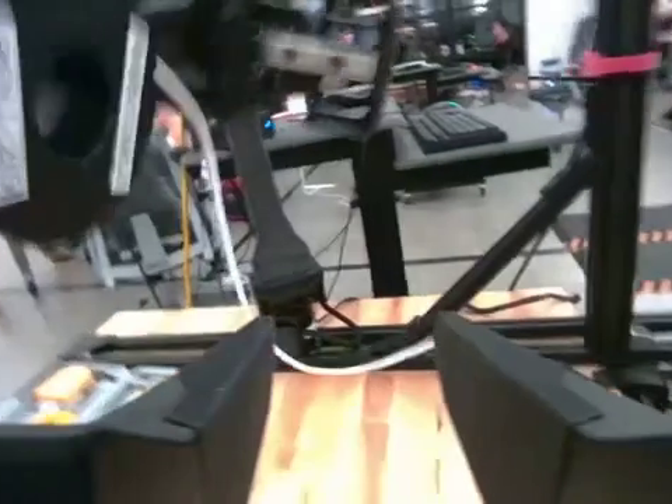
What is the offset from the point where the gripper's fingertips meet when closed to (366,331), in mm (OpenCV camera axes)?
(34, 87, 509)

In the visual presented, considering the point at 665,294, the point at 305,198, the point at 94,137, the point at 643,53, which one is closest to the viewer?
the point at 94,137

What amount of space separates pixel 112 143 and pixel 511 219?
3.039 meters

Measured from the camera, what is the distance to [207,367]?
2.88 inches

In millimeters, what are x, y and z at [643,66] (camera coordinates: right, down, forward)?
(257, -156, 388)

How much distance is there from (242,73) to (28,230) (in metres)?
0.103

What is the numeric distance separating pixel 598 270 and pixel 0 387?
255.3 centimetres

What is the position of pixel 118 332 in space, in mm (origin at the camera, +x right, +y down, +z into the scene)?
(-376, 139, 763)

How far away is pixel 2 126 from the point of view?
9.9cm

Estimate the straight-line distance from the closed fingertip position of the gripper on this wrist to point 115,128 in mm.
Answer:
89

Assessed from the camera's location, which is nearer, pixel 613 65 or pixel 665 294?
pixel 613 65

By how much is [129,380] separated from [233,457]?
0.600m

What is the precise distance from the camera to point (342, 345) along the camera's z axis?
1.969ft

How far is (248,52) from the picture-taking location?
0.578 feet

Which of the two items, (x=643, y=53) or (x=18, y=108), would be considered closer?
(x=18, y=108)

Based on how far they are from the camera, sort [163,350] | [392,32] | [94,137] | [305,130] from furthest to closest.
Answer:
[305,130] → [163,350] → [392,32] → [94,137]

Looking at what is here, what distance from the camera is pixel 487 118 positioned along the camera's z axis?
1025 millimetres

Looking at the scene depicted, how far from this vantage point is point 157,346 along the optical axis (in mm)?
691

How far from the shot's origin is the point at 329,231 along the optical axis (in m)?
3.242

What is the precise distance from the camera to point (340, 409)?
20.22 inches

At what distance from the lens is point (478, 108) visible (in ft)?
3.732

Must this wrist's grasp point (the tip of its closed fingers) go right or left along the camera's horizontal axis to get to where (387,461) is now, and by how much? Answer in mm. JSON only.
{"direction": "right", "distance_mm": 43}

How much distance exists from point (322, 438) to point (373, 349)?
0.138m

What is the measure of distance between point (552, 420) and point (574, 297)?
25.94 inches

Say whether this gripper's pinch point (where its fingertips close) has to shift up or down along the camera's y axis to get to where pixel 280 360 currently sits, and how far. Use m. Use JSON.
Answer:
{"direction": "down", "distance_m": 0.121}

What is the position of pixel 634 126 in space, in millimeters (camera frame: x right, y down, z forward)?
(263, -111, 408)

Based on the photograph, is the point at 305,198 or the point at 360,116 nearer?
the point at 360,116
